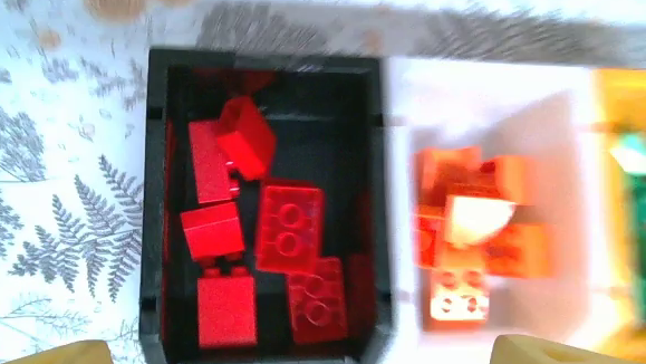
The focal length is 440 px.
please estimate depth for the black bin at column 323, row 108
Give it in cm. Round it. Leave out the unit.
28

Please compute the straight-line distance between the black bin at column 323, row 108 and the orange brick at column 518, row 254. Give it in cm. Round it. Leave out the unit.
15

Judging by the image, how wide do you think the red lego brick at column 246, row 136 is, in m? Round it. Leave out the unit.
0.04

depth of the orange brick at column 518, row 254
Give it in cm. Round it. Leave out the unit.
26

